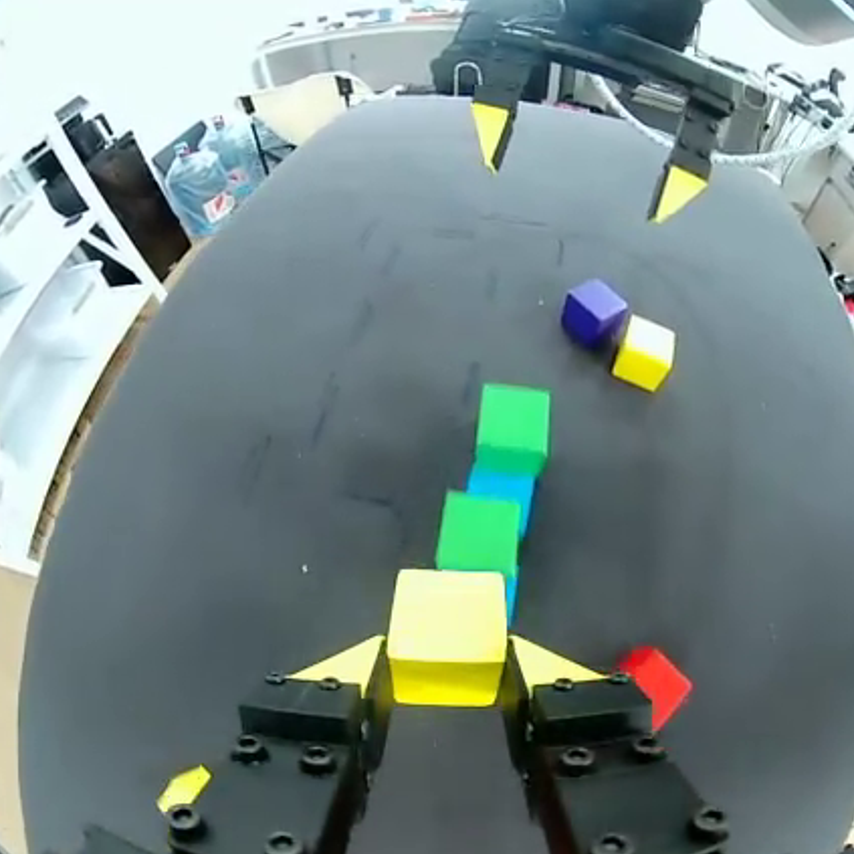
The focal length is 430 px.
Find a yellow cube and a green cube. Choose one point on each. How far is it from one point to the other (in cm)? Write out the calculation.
Yellow cube: at (447, 643), depth ≈ 9.8 cm
Green cube: at (513, 433), depth ≈ 17.8 cm
Offset across the image ≈ 6.6 cm
Depth offset = 17.8 - 9.8 = 8.0 cm
Distance = √(offset across the image² + depth offset²) = √(6.6² + 8.0²) = 10.4 cm
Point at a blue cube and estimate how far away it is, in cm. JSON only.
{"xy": [487, 483], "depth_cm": 20.2}
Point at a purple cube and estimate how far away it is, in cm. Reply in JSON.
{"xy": [594, 311], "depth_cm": 23.8}
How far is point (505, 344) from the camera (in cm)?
26.7
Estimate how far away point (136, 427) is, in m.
0.260
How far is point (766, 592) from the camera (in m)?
0.200
